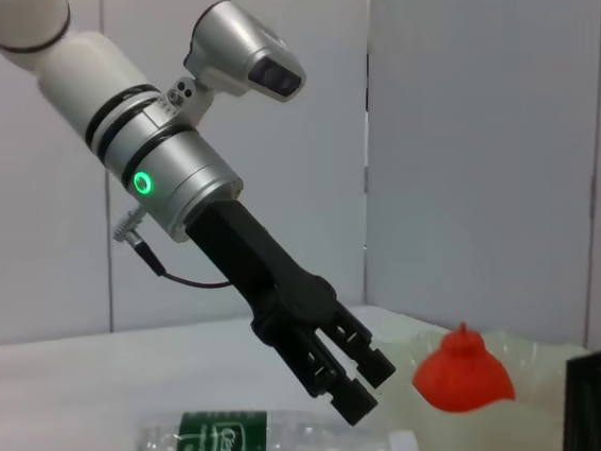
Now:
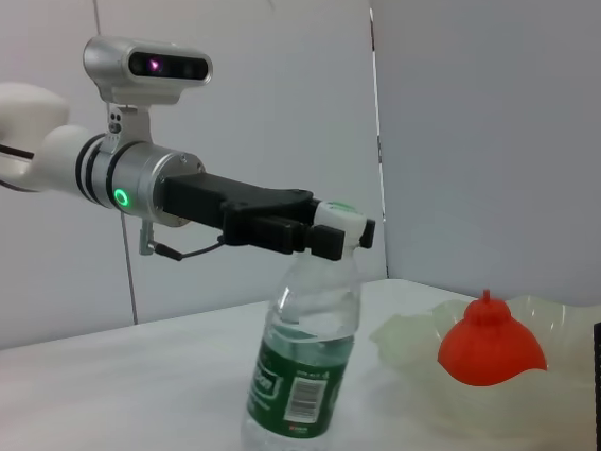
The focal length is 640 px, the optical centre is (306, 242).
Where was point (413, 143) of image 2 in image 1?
[400, 175]
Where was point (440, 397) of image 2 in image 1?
[413, 421]
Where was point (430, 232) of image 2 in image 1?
[410, 262]
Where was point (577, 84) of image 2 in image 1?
[560, 133]
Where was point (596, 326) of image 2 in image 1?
[568, 362]
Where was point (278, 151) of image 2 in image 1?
[268, 171]
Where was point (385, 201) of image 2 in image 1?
[368, 228]
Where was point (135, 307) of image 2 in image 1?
[112, 311]
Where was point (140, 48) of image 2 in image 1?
moved
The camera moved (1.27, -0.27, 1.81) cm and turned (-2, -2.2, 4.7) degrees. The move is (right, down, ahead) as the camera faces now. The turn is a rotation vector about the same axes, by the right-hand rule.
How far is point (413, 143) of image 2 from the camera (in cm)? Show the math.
Match in image 1: (400, 175)
Lens distortion: small
With the camera's turn undone = (400, 175) rotated by (2, 2.2, -4.7) degrees = (419, 143)
Disparity in x = 419 - 413 = 6 px, too small to triangulate
Estimated depth ≈ 95.0 cm
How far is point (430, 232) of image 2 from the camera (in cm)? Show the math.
Match in image 1: (410, 262)
Lens distortion: small
With the camera's turn undone = (410, 262) rotated by (2, 2.2, -4.7) degrees = (436, 230)
Disparity in x = 436 - 430 = 6 px, too small to triangulate
Estimated depth ≈ 94.6 cm
